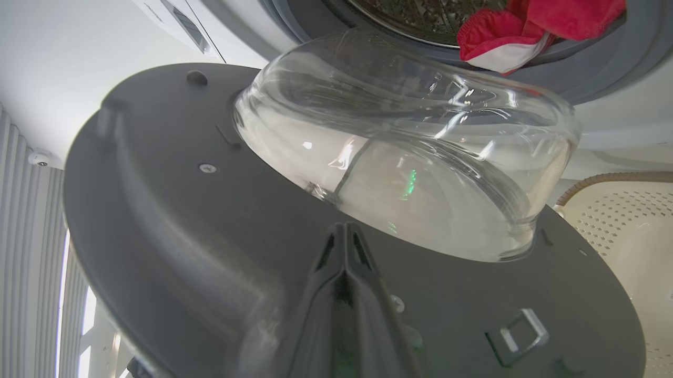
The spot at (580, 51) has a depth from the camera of 9.8 inches.
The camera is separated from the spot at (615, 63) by 8.8 inches.
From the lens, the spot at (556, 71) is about 10.4 inches away.
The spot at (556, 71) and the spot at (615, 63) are 2.0 inches apart.
